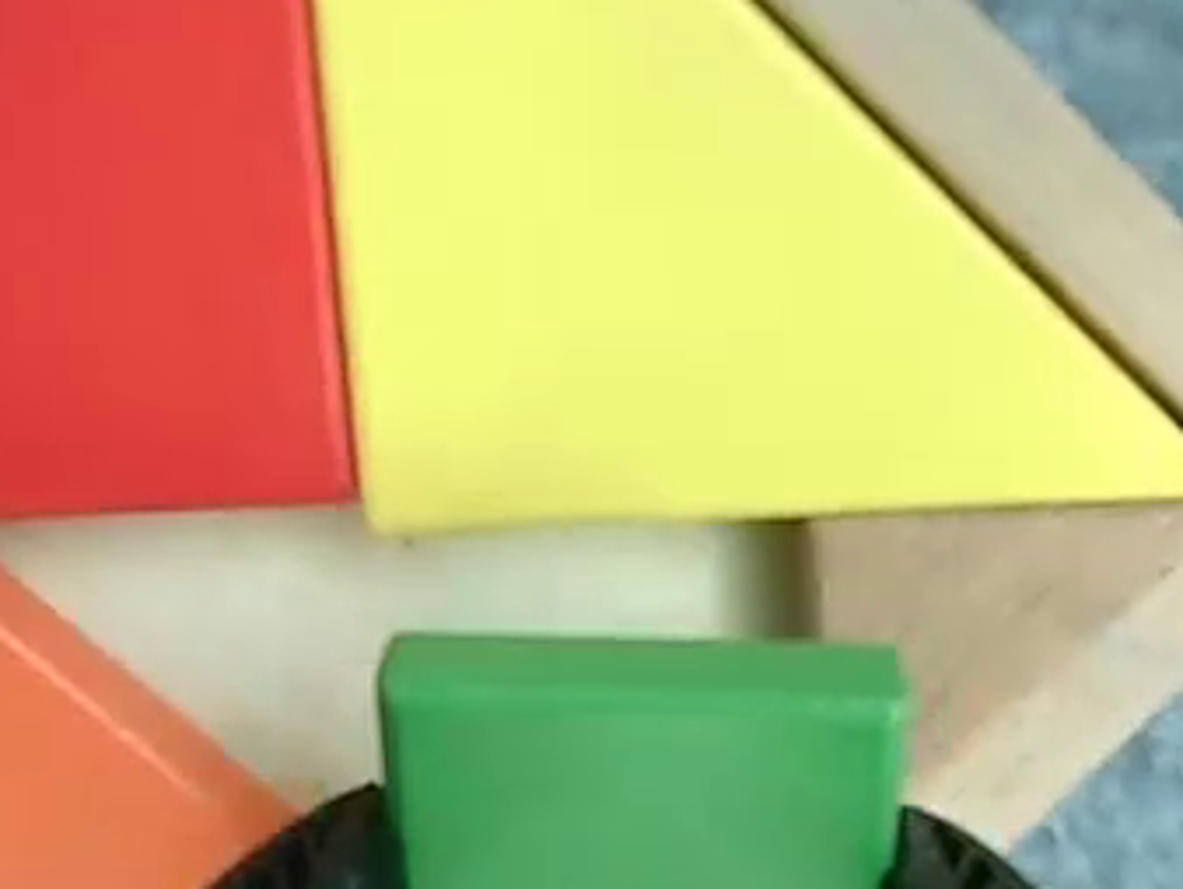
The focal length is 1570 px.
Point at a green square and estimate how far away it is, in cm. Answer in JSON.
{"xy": [642, 824], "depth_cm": 10.9}
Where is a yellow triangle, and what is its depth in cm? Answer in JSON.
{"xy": [656, 281], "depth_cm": 11.9}
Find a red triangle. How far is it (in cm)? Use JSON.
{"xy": [19, 274], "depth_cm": 11.8}
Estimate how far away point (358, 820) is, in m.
0.113
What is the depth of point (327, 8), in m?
0.113
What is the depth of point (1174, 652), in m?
0.130
